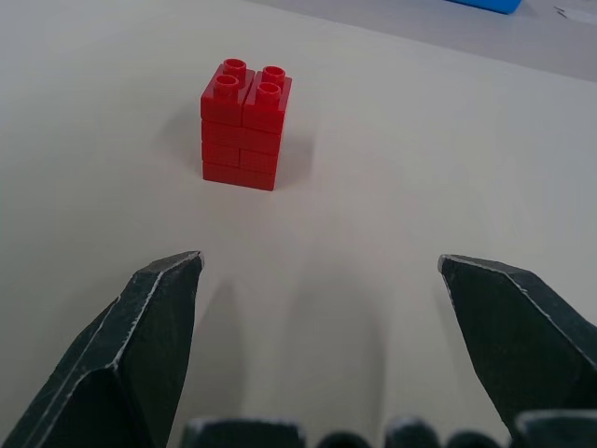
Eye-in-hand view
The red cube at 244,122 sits 13.9 cm from the camera.
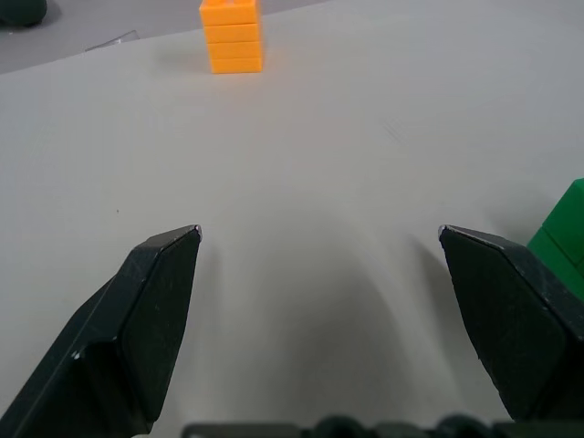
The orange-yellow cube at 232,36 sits 20.4 cm from the camera.
